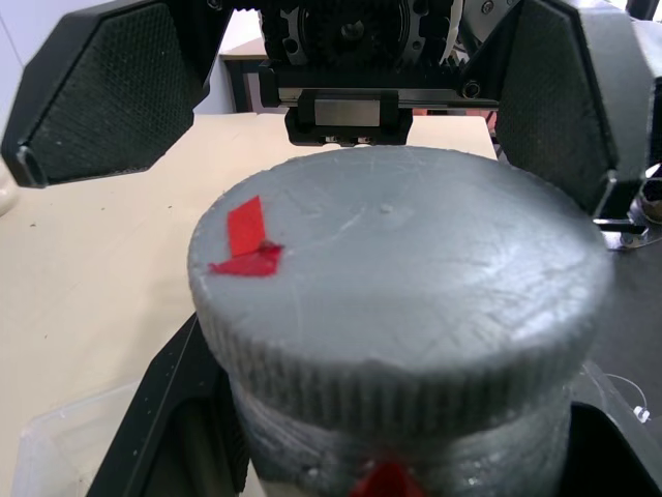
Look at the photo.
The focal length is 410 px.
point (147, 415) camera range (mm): 59
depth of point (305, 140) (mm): 132
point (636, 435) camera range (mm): 57
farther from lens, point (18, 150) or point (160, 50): point (160, 50)
